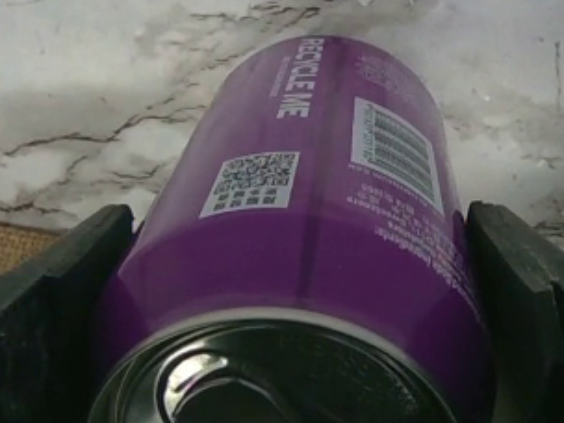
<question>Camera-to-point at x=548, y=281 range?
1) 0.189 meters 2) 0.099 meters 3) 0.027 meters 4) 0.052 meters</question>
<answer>2</answer>
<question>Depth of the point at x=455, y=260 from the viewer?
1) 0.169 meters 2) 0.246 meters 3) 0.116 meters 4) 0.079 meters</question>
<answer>3</answer>
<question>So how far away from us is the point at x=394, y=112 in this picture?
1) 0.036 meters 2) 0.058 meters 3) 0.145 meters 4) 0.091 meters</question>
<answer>3</answer>
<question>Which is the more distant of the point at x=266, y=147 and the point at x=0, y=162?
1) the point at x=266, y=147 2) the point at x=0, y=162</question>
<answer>2</answer>
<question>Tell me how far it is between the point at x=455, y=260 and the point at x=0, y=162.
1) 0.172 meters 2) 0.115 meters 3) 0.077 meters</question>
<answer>1</answer>
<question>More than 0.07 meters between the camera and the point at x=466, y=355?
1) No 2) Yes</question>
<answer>2</answer>
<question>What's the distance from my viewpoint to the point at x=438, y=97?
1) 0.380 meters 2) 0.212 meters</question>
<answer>2</answer>
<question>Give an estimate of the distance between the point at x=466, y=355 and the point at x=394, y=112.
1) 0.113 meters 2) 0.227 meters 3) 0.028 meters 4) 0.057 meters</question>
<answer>4</answer>
